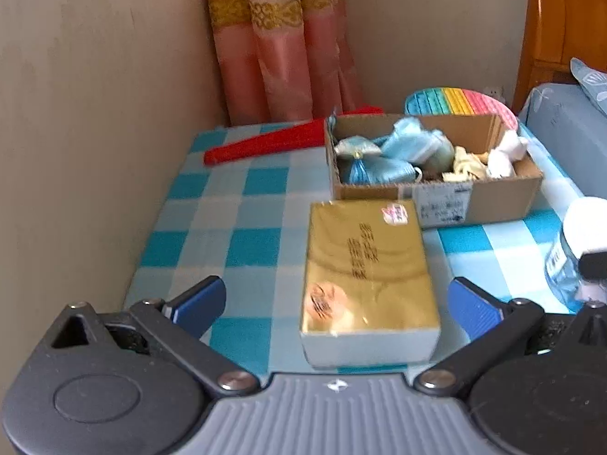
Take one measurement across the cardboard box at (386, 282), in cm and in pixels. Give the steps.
True size ≈ 9.0 cm
Edge pixels: (305, 285), (431, 281)
Size in pixels = √((431 - 305)² + (285 - 281)²) = 126 px
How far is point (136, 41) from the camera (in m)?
0.327
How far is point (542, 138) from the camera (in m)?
0.947
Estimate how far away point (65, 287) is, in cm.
21.1
